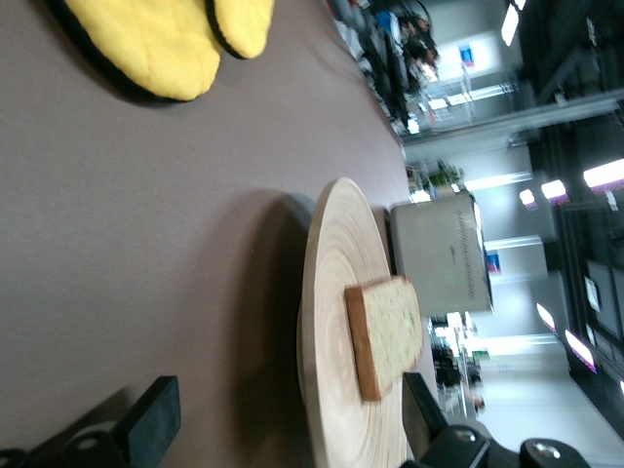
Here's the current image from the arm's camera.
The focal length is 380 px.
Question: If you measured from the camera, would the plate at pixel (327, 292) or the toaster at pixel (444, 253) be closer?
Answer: the plate

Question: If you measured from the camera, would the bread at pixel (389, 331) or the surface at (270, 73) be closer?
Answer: the surface at (270, 73)

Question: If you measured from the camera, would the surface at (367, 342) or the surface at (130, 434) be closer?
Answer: the surface at (130, 434)

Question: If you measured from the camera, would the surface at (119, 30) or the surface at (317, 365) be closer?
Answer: the surface at (119, 30)

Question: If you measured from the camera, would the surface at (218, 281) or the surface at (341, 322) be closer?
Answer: the surface at (218, 281)

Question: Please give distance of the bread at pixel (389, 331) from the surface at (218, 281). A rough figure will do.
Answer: 24 cm

